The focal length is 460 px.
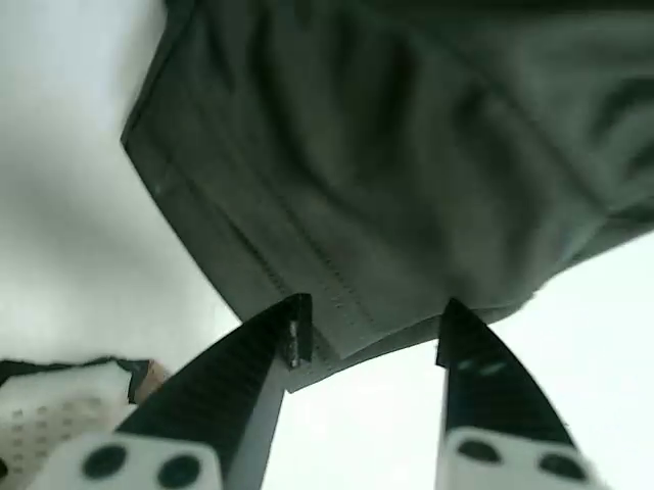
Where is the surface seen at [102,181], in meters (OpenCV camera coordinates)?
(-0.077, -0.021, 0.151)

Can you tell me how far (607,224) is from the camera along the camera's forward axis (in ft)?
0.490

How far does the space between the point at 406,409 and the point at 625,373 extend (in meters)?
0.084

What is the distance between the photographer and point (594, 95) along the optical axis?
134 millimetres

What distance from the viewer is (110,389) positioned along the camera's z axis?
0.175 metres

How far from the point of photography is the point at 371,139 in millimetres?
144

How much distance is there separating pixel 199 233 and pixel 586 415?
16.5cm

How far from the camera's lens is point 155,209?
155mm

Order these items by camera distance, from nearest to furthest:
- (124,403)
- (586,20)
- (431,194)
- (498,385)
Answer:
(498,385)
(586,20)
(431,194)
(124,403)

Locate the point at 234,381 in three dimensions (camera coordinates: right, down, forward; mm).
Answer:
(-21, 28, 96)

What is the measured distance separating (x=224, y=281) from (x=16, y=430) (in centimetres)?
9.2

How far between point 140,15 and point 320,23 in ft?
0.166

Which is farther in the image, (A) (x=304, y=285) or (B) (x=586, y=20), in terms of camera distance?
(A) (x=304, y=285)

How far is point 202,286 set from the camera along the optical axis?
0.166 meters

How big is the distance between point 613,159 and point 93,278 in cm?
17.8

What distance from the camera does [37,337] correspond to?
0.579 feet

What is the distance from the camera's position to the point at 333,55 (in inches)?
5.28

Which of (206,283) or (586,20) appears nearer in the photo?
(586,20)

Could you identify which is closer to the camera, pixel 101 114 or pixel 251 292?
pixel 101 114

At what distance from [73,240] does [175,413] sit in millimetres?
102

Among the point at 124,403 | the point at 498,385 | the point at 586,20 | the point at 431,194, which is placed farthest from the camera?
the point at 124,403

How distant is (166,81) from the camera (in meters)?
0.138

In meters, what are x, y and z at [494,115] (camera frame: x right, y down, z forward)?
(0.047, -0.039, 0.138)
